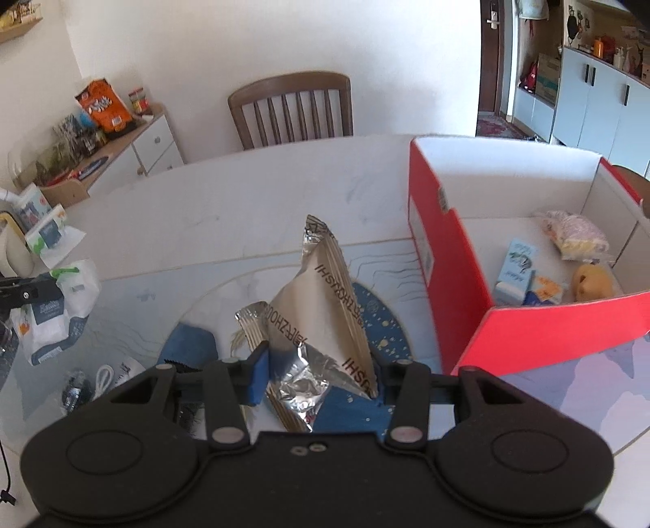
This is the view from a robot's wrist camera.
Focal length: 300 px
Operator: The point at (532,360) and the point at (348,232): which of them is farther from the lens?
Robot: Of the point at (532,360) and the point at (348,232), the camera is farther from the point at (348,232).
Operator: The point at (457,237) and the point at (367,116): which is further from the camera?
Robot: Ranking the point at (457,237) and the point at (367,116) by depth, the farther comes out as the point at (367,116).
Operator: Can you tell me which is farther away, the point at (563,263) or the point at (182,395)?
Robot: Between the point at (182,395) and the point at (563,263), the one that lies farther from the camera is the point at (563,263).
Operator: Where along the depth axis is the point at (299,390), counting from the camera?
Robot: The camera is separated from the point at (299,390) by 0.122 meters.
